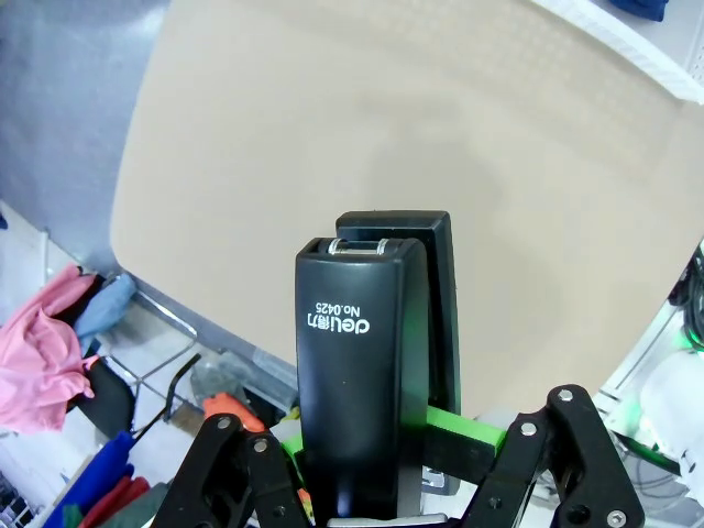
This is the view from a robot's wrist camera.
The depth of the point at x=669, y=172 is 28.3 centimetres.
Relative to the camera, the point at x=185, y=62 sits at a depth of 34.3 centimetres.
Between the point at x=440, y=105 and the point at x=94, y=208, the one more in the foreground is the point at x=440, y=105.
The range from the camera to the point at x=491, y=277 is 35.9 centimetres.
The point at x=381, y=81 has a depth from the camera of 31.9 centimetres.
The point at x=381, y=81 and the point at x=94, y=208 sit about 174.5 centimetres from each other.
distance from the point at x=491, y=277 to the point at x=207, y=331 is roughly 149.1 centimetres
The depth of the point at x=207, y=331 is 162.0 centimetres.
